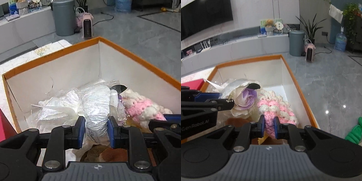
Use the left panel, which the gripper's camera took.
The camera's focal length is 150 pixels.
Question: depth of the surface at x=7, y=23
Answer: 125 centimeters

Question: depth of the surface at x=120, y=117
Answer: 14 centimeters

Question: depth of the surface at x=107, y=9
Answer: 216 centimeters

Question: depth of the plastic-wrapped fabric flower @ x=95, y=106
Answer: 14 centimeters

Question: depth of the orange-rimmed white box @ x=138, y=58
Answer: 25 centimeters

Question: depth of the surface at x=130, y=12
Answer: 213 centimeters

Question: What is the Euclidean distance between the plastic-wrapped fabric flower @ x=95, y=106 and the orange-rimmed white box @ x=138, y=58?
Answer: 15 centimeters

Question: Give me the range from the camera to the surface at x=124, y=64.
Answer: 29 centimeters

